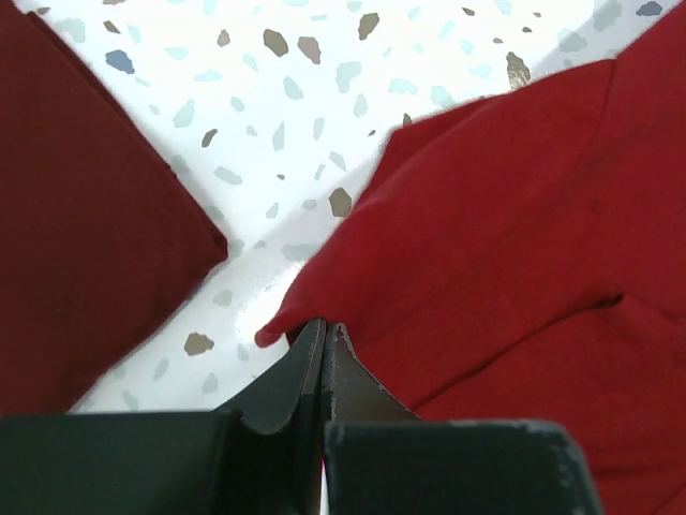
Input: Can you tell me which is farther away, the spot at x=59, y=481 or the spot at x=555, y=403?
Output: The spot at x=555, y=403
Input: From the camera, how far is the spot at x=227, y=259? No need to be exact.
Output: 0.27 meters
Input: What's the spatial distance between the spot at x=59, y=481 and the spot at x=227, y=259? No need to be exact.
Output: 0.25 meters
